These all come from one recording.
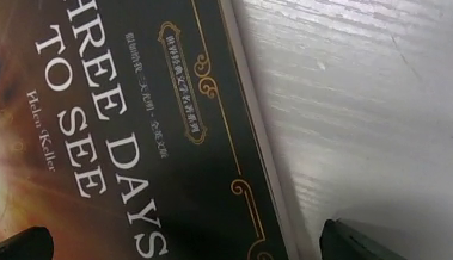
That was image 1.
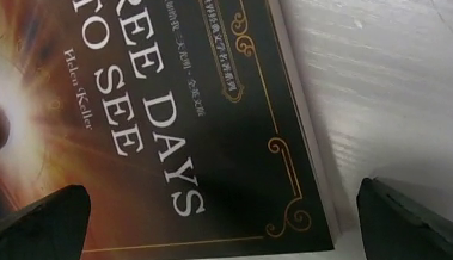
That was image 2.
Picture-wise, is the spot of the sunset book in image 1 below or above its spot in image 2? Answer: below
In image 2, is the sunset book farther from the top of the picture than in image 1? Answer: no
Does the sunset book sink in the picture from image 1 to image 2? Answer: no
